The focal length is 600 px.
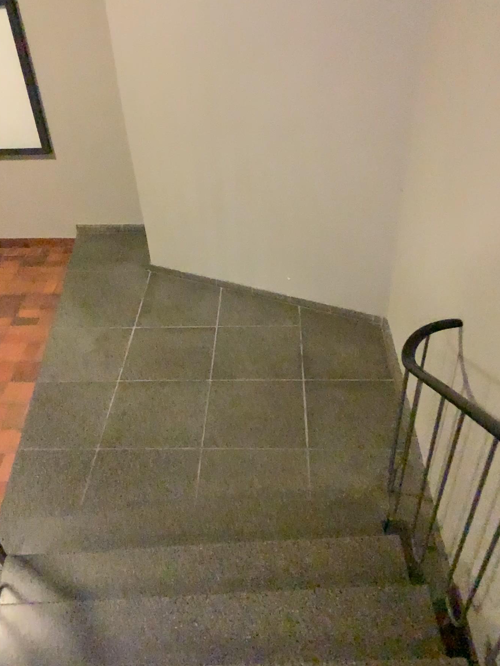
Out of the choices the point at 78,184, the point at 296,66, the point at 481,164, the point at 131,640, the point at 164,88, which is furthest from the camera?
the point at 78,184

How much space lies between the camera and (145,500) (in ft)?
9.63

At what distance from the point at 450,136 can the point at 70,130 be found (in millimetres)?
3238

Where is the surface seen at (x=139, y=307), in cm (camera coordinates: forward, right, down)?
(431, -80, -19)

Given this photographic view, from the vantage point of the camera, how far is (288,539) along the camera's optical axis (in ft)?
8.31

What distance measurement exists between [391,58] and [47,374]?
2.72 m

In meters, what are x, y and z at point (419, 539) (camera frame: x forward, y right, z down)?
(2.70, 0.77, 0.93)

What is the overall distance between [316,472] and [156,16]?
2.75m

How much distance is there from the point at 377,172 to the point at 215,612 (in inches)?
98.5

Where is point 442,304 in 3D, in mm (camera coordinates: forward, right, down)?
(2630, 848, -127)

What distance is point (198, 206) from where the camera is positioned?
4153 mm

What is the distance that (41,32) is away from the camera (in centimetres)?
423

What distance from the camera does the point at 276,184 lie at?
3778 mm

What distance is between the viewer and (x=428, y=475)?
2836mm

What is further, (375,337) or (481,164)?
(375,337)

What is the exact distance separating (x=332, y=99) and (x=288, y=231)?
3.03 ft

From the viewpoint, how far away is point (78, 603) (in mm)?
2146

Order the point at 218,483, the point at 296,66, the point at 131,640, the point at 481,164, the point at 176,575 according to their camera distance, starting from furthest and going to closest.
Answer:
the point at 296,66
the point at 218,483
the point at 176,575
the point at 481,164
the point at 131,640

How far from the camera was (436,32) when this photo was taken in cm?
268

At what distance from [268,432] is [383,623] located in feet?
4.73

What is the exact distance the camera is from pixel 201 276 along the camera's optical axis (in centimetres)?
454

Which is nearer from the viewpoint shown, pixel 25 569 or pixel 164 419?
pixel 25 569

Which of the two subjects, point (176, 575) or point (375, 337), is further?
point (375, 337)
